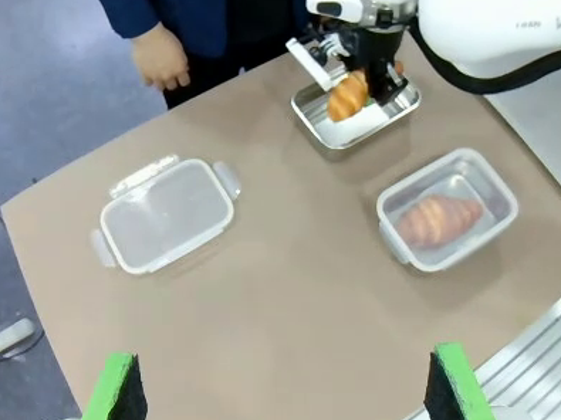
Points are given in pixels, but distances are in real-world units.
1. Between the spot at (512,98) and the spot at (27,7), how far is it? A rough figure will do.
Estimated: 91in.
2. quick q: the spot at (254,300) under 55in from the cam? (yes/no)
Yes.
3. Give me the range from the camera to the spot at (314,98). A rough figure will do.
I'd say 32in.
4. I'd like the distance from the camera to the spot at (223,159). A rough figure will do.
The depth is 31in.
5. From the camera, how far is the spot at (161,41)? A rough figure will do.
Approximately 30in.
